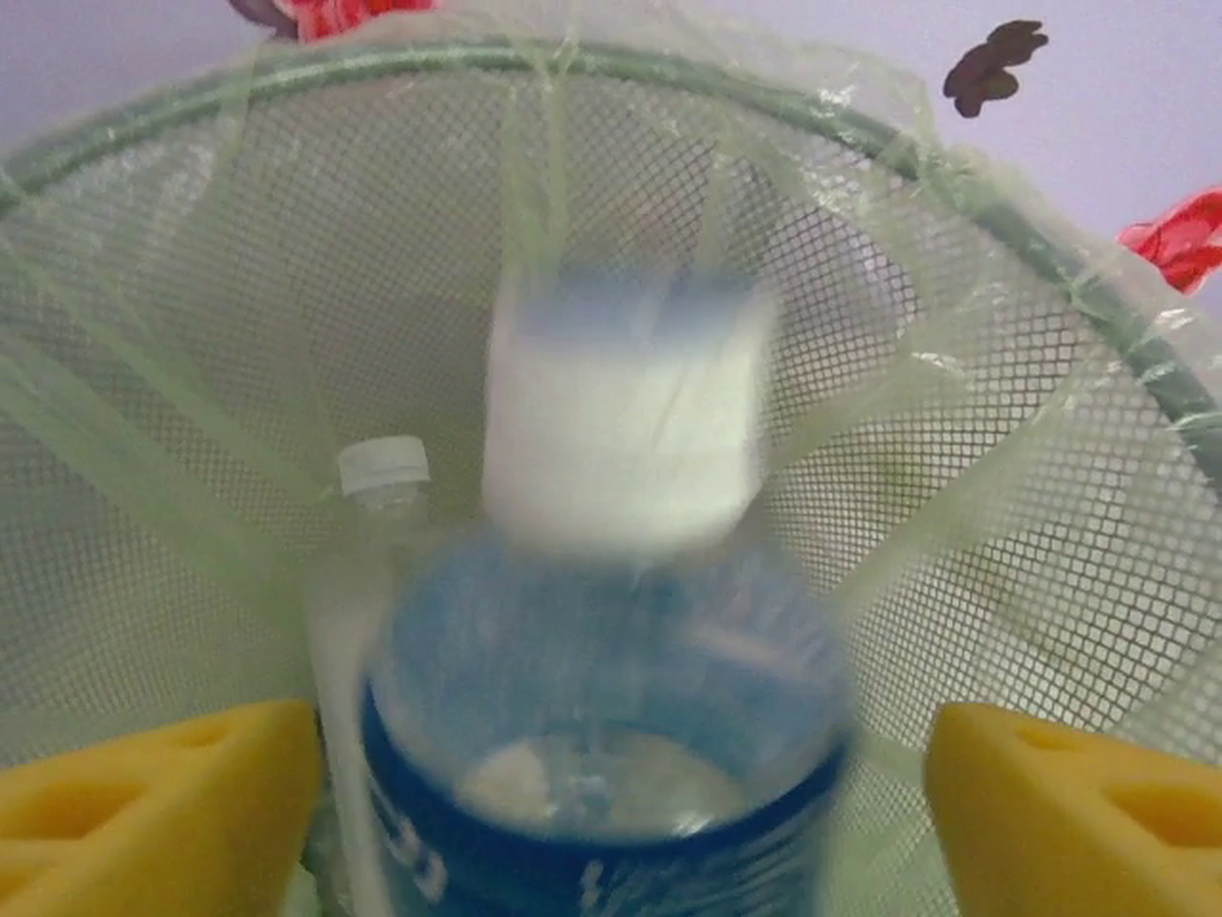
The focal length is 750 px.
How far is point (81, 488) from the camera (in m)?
0.176
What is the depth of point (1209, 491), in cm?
13.6
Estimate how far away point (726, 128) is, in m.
0.186
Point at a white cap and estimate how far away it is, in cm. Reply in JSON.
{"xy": [392, 459], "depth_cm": 26.0}
